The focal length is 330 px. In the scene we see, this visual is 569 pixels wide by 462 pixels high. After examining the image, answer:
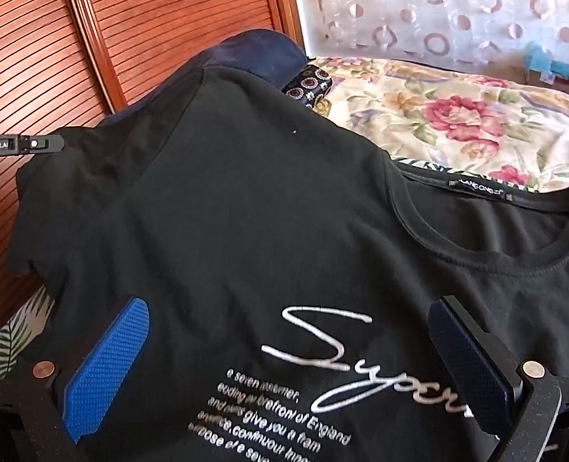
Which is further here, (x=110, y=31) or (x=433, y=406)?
(x=110, y=31)

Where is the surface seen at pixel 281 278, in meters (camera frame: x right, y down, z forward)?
(-0.002, 0.032, 0.233)

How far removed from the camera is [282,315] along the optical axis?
21.2 cm

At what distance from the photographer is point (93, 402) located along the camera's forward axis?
0.073 meters

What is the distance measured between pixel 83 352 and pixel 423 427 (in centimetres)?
15.5

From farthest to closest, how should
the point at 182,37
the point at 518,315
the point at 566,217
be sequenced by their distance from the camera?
the point at 182,37, the point at 566,217, the point at 518,315

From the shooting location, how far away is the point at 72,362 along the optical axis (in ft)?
0.241

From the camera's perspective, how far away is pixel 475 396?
7.9 centimetres

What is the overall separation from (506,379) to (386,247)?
0.168 metres

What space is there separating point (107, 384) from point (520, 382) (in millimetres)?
109

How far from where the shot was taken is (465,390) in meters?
0.085

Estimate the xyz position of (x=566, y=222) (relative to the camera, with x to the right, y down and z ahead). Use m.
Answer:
(0.239, -0.002, 0.221)

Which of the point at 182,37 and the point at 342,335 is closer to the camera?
the point at 342,335

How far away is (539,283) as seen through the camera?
18.6 centimetres

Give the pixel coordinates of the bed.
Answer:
[496,128]

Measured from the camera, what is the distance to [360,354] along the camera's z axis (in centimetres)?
18.4

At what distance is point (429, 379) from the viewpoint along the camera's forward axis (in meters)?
0.163

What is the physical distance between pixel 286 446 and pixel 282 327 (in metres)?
0.075
